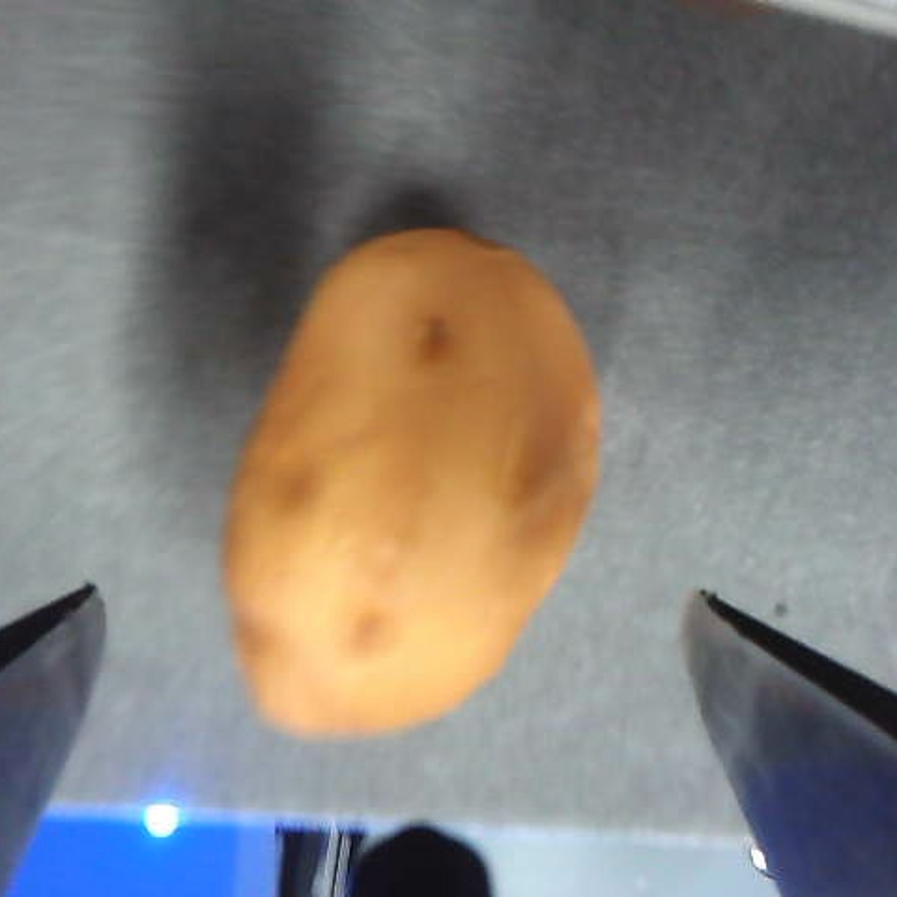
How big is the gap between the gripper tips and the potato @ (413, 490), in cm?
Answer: 1.9
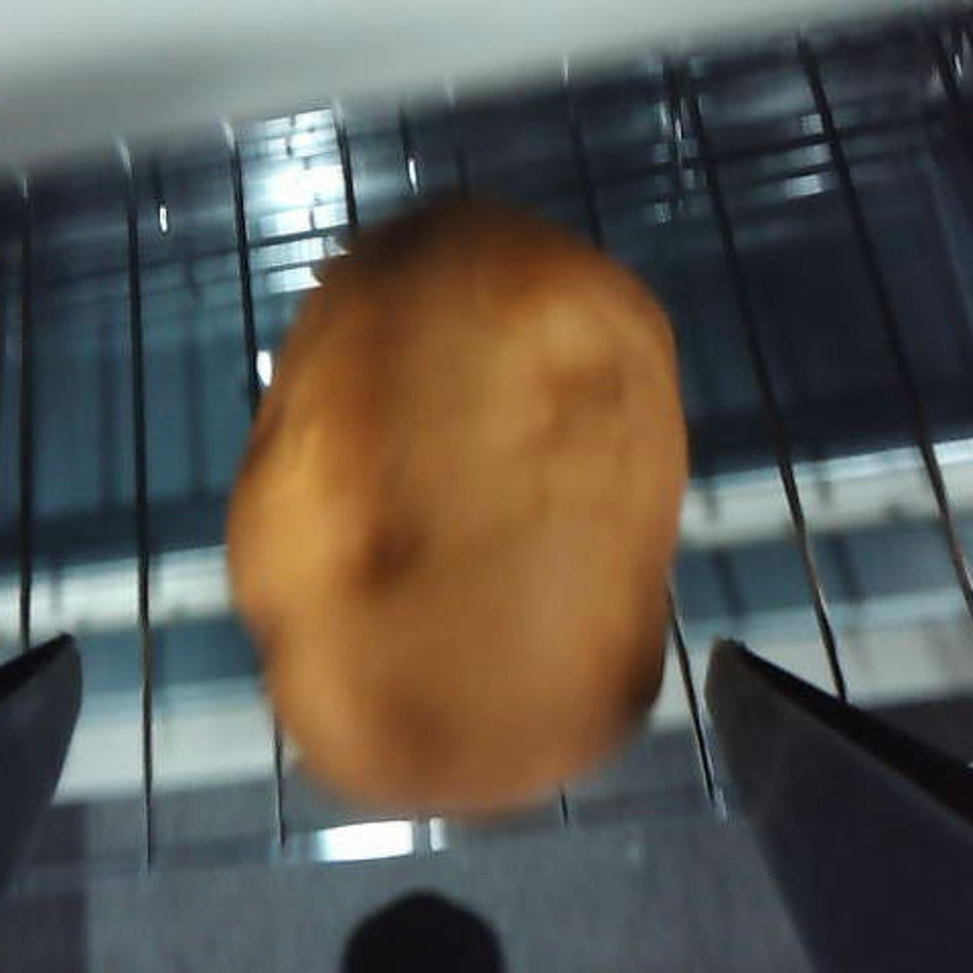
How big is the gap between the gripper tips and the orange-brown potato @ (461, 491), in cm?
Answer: 3.6
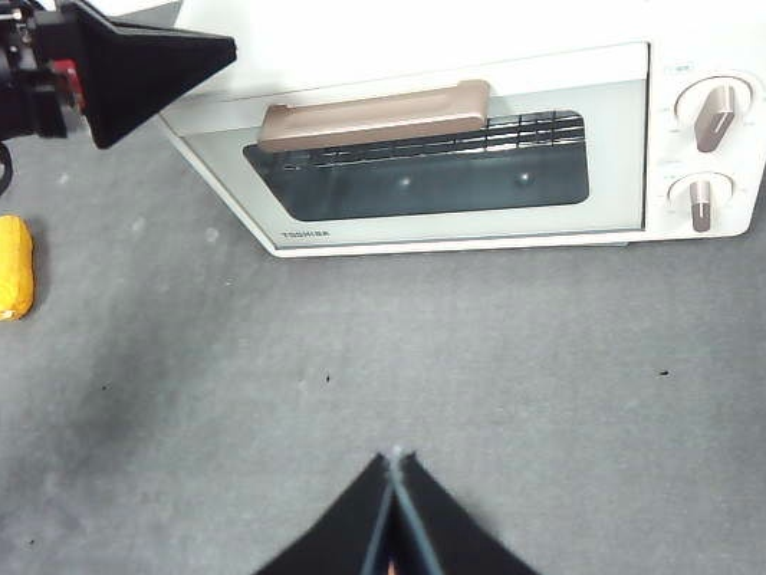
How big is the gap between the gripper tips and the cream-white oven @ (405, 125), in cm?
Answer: 26.1
